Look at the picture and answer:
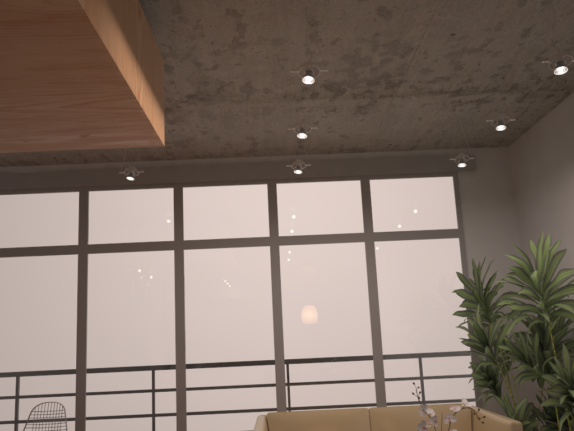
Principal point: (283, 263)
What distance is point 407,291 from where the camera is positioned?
5231 mm

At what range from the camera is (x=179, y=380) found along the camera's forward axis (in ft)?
16.6

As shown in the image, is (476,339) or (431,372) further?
(431,372)

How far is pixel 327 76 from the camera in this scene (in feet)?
12.6

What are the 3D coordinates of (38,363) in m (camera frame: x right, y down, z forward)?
(-2.51, 1.02, 5.09)

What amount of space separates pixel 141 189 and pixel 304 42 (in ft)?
8.87

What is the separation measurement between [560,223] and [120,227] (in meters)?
4.37

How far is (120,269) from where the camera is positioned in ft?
17.2

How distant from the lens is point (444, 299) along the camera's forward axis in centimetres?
522

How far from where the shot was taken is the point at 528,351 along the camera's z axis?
3.71 metres

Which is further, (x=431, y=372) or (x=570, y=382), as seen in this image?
(x=431, y=372)

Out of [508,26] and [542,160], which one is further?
[542,160]

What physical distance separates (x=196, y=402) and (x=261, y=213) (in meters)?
2.08

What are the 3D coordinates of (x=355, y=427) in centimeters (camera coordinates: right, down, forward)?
(55, 126, 382)

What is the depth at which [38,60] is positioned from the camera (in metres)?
2.11

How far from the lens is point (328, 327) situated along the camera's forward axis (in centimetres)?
517

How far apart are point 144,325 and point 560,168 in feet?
14.1

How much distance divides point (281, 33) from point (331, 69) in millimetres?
600

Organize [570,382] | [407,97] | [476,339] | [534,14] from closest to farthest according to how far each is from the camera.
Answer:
1. [534,14]
2. [570,382]
3. [407,97]
4. [476,339]

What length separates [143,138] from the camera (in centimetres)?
295

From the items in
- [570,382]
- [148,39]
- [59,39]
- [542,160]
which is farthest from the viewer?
[542,160]

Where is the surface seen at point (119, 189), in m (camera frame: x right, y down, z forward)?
(-1.78, -0.80, 5.37)

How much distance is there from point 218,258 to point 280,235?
0.70 meters
